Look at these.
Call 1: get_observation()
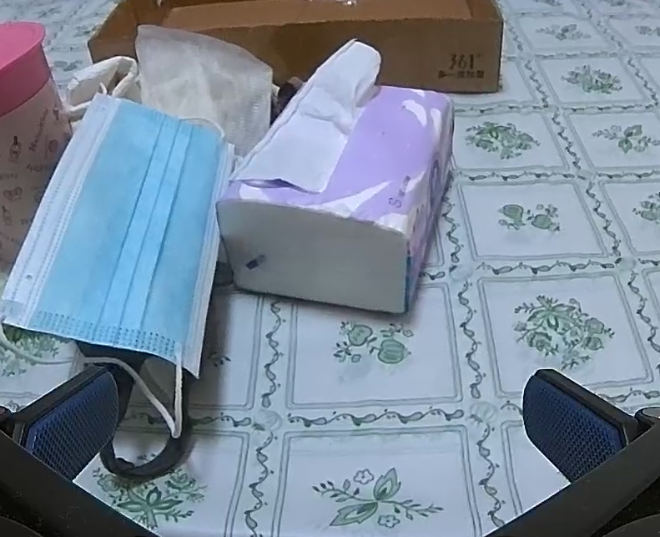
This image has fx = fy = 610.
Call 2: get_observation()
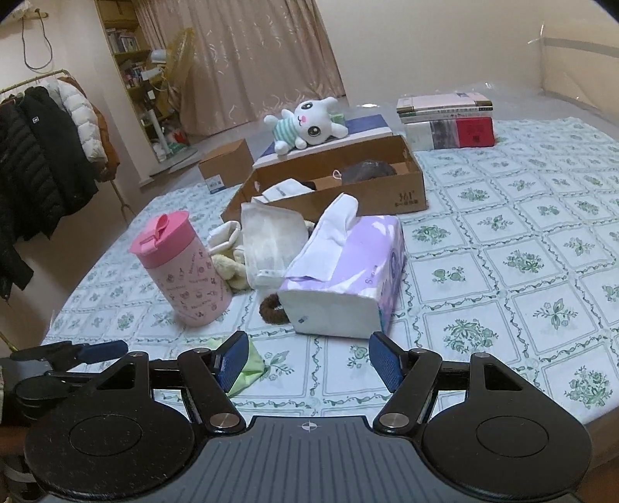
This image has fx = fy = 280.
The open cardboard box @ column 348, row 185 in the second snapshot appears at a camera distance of 0.409 m.
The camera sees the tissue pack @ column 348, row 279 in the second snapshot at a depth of 0.247 m.
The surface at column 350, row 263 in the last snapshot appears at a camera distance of 0.261 m.
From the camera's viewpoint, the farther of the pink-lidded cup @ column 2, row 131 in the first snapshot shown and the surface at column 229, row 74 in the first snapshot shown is the surface at column 229, row 74 in the first snapshot shown.
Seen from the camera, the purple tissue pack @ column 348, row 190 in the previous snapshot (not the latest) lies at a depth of 0.294 m.
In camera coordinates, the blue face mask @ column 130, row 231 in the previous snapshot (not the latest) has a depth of 0.293 m.
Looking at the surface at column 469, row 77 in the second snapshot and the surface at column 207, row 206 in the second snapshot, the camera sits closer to the surface at column 207, row 206 in the second snapshot.
